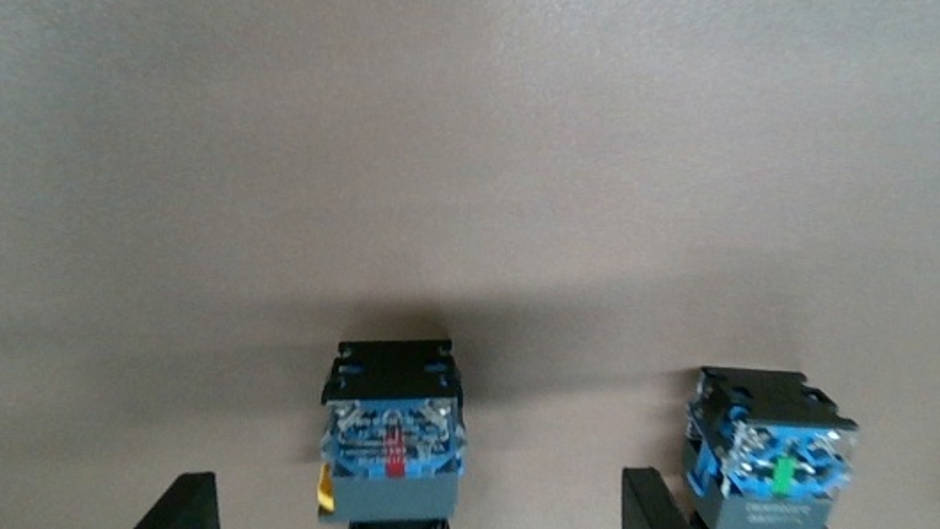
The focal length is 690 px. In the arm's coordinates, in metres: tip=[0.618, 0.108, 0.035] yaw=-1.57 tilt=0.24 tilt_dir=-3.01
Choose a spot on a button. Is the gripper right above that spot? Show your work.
Button: pixel (399, 487)
Spot straight below the gripper: (420, 456)
Error right in the image ≈ -0.005 m
Error up in the image ≈ -0.010 m
Image right, in the arm's axes = (cos(yaw), sin(yaw)) = (cos(-1.57), sin(-1.57)) = (0.001, -1.000)
Image up, in the arm's axes = (-sin(yaw), cos(yaw)) = (1.000, 0.001)
Move = error right · image right + error up · image up = -0.005 · (0.001, -1.000) + (-0.010) · (1.000, 0.001) = (-0.010, 0.005) m
New position = tip + move = (0.618, 0.108) + (-0.010, 0.005) = (0.608, 0.113) m
Length of the move = √((-0.010)² + 0.005²) = 0.011 m
Lined up (within 0.02 m)? 0.011 < 0.02, so yes
